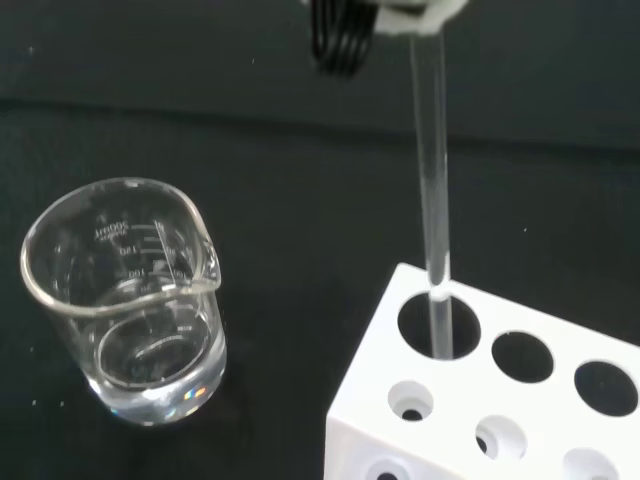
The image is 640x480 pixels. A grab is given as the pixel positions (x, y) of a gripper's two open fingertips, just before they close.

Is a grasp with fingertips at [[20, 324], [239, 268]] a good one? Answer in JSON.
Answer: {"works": true}

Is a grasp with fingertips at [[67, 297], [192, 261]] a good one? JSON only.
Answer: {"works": false, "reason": "too_narrow"}

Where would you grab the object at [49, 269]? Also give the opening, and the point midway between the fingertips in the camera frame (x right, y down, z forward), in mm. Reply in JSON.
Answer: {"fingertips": [[22, 333], [233, 255]], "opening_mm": 90, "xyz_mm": [-80, 22, 260]}

